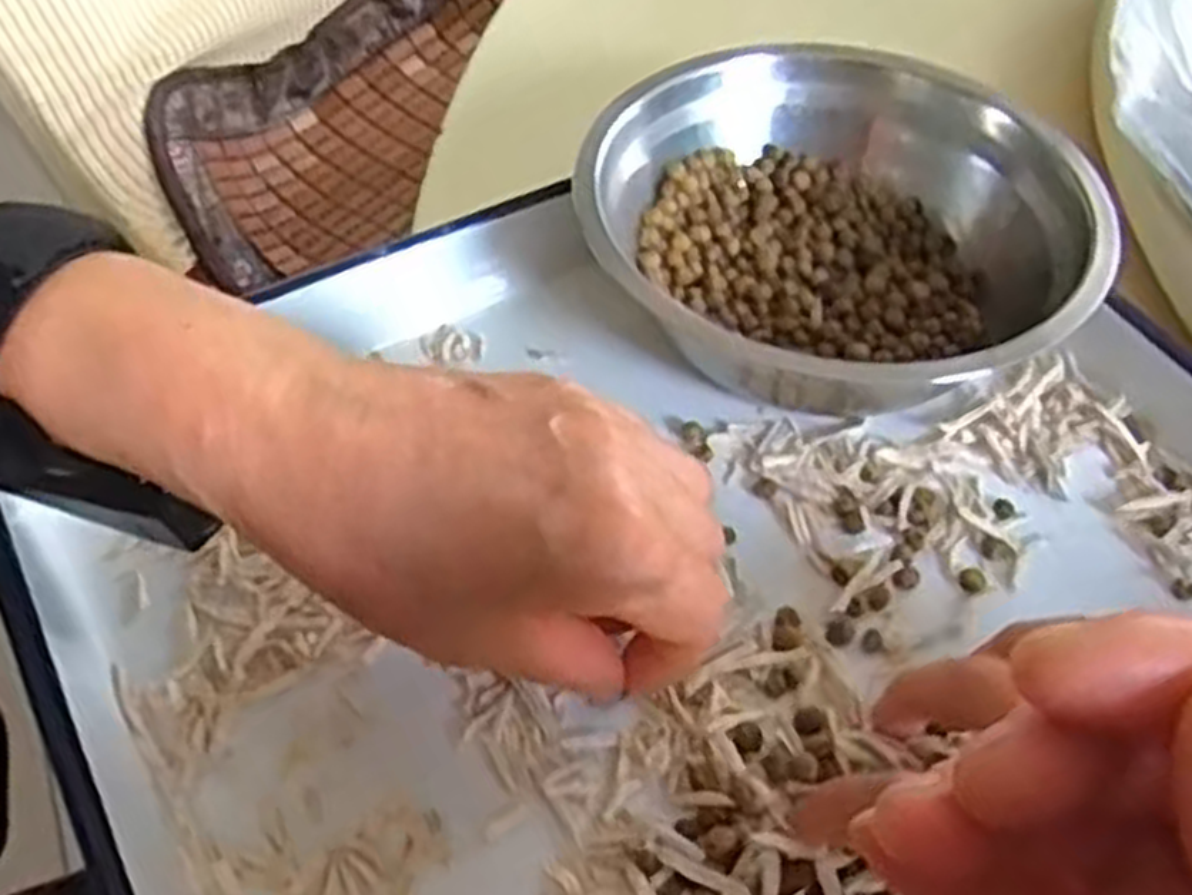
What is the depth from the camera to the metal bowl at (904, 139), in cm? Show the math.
Edge pixels: (580, 227), (1118, 227)
Physical span across the view ≈ 19.8 cm
Span in pixels = 1118 − 580 = 538 px
Focal length ≈ 1130 px
Distance = focal length × physical span / span in pixels = 1130 × 19.8 / 538 = 41.6 cm
